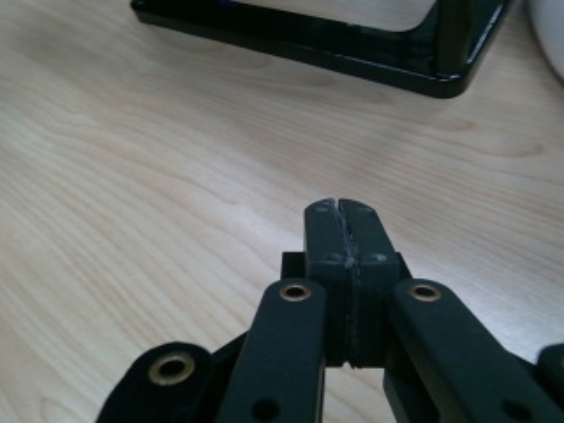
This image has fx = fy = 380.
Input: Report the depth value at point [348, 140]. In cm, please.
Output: About 20.5 cm
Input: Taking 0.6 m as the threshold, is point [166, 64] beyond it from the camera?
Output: No
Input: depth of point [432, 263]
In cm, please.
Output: About 16.2 cm
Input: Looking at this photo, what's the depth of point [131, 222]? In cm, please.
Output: About 22.1 cm
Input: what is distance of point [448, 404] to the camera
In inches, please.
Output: About 2.0 in
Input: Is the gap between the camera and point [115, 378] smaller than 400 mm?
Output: Yes
